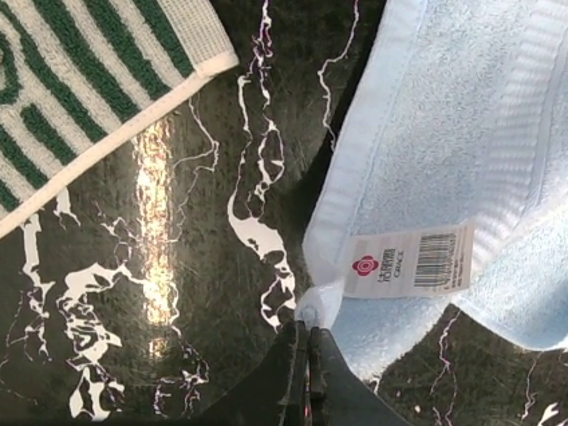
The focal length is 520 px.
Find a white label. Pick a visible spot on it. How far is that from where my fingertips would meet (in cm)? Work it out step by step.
Where the fingertips would meet: pixel (310, 338), depth ≈ 14.9 cm
White label: pixel (419, 261), depth ≈ 21.5 cm
Forward = object depth - fingertip depth = 21.5 - 14.9 = 6.6 cm
Right of the fingertips ≈ 4.4 cm
Down from the fingertips ≈ -2.3 cm
Distance = √(forward² + right² + down²) = √(6.6² + 4.4² + (-2.3)²) = 8.3 cm
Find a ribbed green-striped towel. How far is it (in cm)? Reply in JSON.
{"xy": [107, 34], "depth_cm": 19.9}
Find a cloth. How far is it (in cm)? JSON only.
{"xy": [548, 98], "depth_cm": 21.3}
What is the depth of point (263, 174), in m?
0.230
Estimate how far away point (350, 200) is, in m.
0.224
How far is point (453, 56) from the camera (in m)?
0.213
